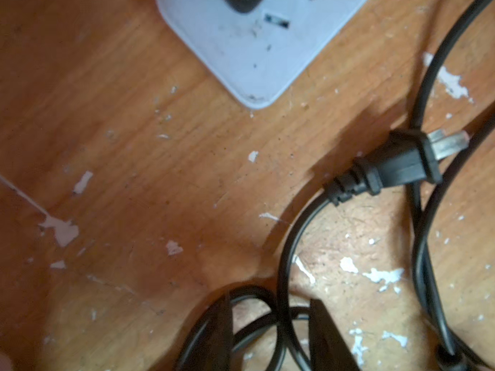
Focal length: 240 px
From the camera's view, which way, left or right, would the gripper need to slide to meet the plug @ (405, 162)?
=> right
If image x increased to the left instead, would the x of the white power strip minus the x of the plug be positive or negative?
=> positive
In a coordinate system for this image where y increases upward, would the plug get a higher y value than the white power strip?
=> no
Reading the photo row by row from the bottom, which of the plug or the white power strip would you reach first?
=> the plug
